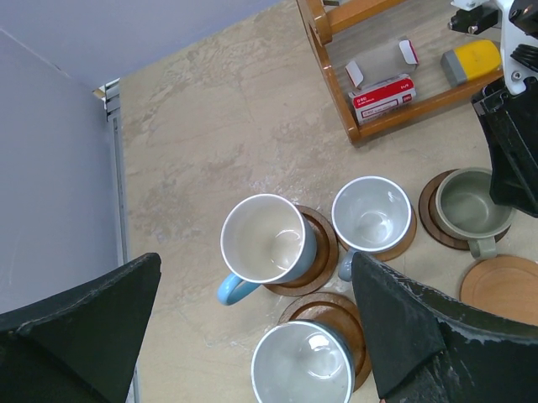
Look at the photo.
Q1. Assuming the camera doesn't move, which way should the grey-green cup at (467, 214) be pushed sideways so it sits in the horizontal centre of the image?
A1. left

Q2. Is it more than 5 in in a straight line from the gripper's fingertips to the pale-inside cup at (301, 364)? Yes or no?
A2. yes

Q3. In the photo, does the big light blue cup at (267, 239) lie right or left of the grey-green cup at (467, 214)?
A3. left

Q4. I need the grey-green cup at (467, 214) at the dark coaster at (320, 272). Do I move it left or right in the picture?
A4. left

